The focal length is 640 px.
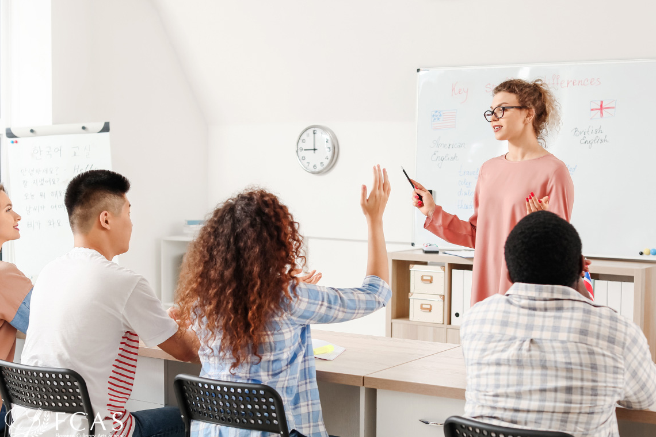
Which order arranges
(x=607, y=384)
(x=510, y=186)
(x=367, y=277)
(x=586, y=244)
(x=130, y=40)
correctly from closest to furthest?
(x=607, y=384) → (x=367, y=277) → (x=510, y=186) → (x=586, y=244) → (x=130, y=40)

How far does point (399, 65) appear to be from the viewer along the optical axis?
4.09 meters

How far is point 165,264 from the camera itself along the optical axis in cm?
463

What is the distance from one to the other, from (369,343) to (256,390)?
70cm

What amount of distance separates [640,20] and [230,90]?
9.15 ft

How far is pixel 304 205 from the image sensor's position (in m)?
4.71

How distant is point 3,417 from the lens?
6.31ft

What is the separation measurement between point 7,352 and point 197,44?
10.4 ft

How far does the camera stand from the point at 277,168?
4812 mm

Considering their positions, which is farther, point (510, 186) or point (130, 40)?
point (130, 40)

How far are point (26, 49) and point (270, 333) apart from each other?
3.33m

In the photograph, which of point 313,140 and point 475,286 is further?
point 313,140

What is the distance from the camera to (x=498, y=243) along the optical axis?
2.11 m

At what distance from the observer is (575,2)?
347cm

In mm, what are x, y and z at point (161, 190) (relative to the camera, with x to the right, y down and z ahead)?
(-1222, -210, 4710)

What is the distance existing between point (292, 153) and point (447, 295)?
169 centimetres

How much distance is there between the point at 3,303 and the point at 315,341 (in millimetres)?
941

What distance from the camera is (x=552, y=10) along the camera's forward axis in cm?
353

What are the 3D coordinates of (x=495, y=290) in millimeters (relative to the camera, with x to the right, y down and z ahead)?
(570, 245, 2160)

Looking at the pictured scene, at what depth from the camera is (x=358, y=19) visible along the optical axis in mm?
4031

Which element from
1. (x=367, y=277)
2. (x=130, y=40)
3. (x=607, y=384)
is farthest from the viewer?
(x=130, y=40)

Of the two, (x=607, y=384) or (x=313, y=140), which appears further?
(x=313, y=140)

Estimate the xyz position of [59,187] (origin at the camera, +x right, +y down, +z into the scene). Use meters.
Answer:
(-1.60, -0.19, 3.83)
